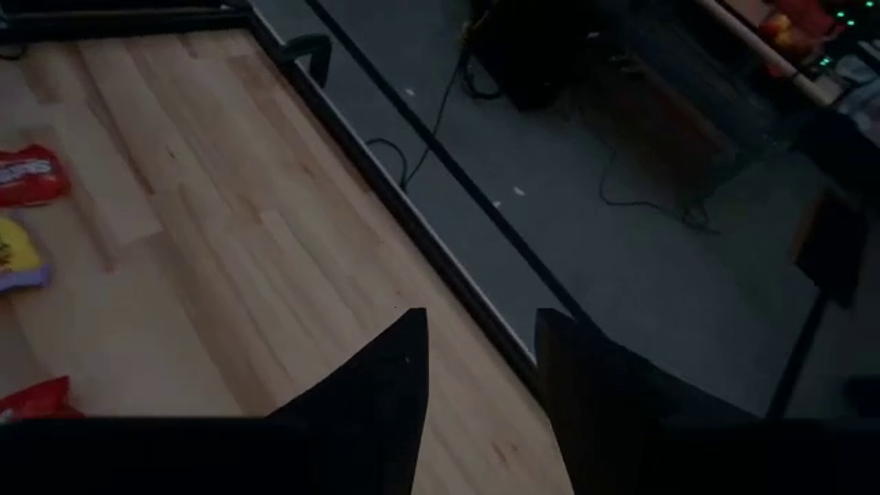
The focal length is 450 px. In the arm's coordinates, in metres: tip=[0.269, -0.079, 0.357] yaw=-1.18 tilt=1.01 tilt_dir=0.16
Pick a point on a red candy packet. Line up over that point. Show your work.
Red candy packet: pixel (41, 400)
Spot straight below the gripper: (312, 494)
Error right in the picture ≈ -0.219 m
Error up in the picture ≈ 0.052 m
Picture right, in the arm's axes = (cos(yaw), sin(yaw)) = (cos(-1.18), sin(-1.18)) = (0.381, -0.925)
Picture up, in the arm's axes = (-sin(yaw), cos(yaw)) = (0.925, 0.381)
Move = error right × picture right + error up × picture up = -0.219 × (0.381, -0.925) + 0.052 × (0.925, 0.381) = (-0.035, 0.222) m
Goal = tip + move = (0.269, -0.079) + (-0.035, 0.222) = (0.234, 0.143) m
Length of the move = √((-0.035)² + 0.222²) = 0.225 m
Lined up already (within 0.02 m)? 0.225 ≥ 0.02, so no
